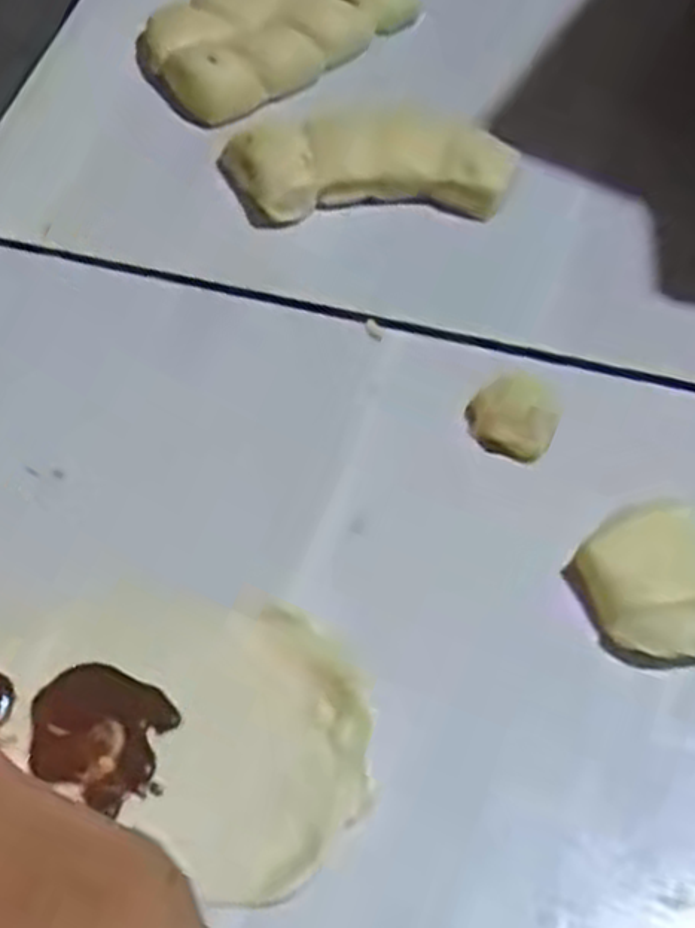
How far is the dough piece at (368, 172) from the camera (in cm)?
52.4
